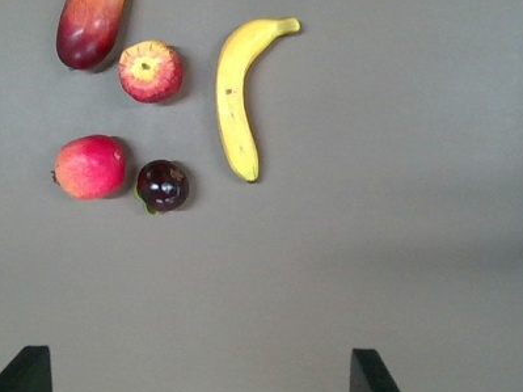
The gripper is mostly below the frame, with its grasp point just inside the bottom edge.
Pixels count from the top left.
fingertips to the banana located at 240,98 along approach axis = 0.42 meters
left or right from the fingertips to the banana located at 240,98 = right
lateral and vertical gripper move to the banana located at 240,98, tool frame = right 0.02 meters and up 0.12 meters
